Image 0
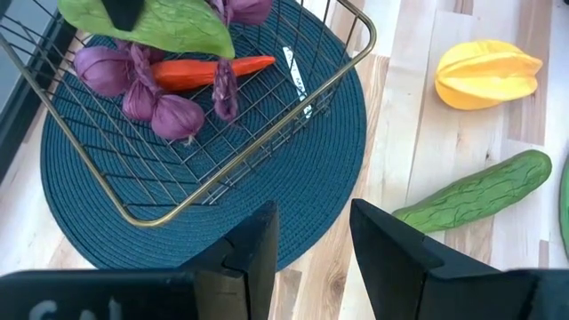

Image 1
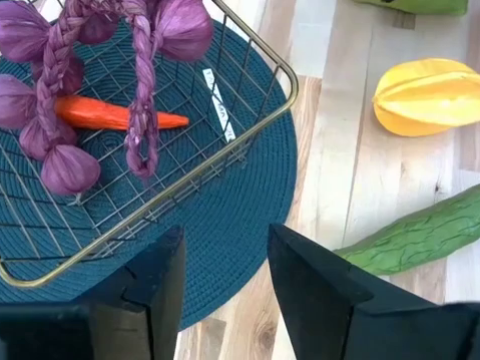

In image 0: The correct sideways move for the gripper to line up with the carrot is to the left.
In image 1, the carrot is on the left.
